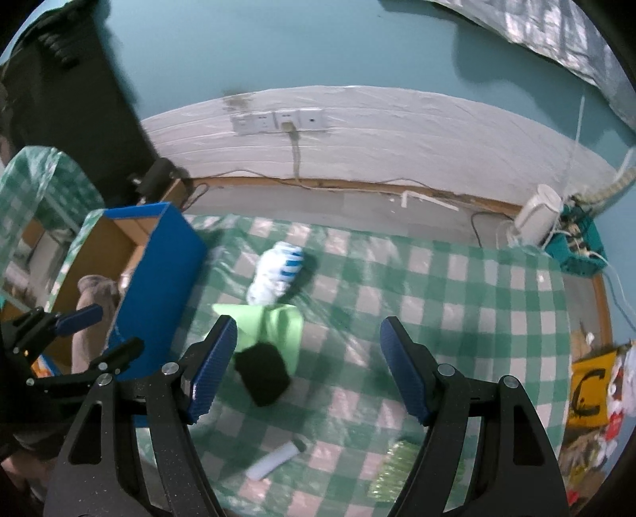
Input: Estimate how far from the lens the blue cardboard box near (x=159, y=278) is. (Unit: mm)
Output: about 274 millimeters
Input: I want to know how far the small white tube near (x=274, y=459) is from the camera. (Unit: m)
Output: about 0.200 meters
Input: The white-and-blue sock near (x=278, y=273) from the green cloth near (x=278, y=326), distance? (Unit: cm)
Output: about 6.5 centimeters
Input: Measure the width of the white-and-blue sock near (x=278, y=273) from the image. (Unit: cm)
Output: about 4.8 centimeters
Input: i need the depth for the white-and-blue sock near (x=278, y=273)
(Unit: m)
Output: about 0.288 meters
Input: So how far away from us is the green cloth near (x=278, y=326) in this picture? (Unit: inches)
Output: about 11.2 inches
